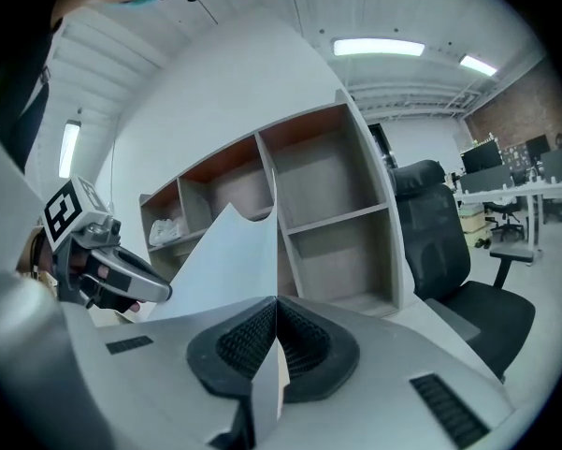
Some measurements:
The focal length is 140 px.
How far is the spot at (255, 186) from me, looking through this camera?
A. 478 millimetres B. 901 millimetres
A. 478 millimetres
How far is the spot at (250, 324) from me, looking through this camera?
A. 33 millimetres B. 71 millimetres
B. 71 millimetres
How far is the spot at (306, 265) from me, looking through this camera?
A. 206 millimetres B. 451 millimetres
B. 451 millimetres
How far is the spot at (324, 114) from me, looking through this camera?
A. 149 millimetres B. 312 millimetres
B. 312 millimetres
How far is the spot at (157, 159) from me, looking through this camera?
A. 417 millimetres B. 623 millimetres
B. 623 millimetres
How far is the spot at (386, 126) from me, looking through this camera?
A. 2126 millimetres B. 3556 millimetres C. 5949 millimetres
A. 2126 millimetres
